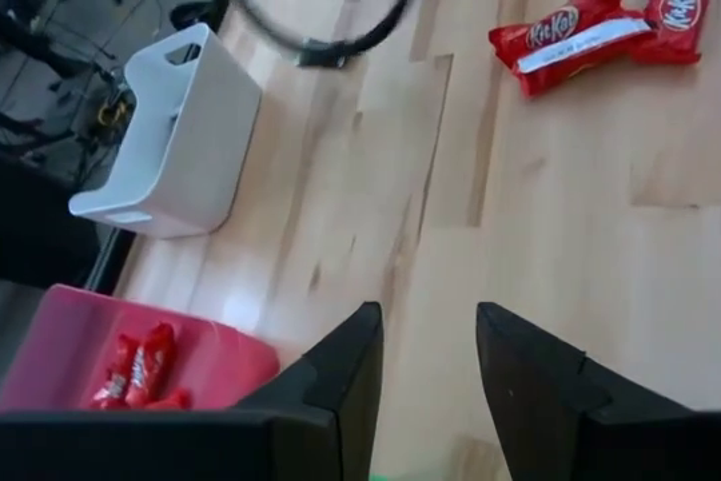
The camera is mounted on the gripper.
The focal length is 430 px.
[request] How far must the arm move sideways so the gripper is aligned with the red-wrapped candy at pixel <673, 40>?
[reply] Estimate: 16 cm to the right.
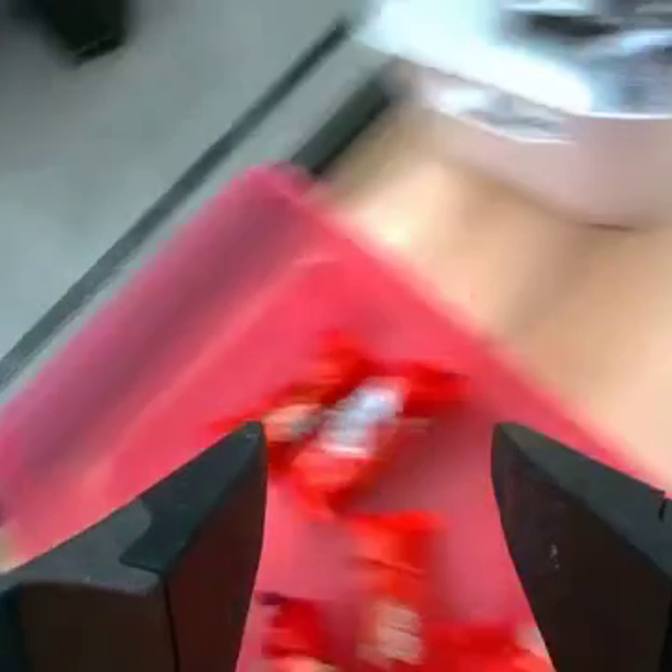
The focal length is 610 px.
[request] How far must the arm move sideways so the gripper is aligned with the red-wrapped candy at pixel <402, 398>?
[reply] Estimate: 2 cm to the right.
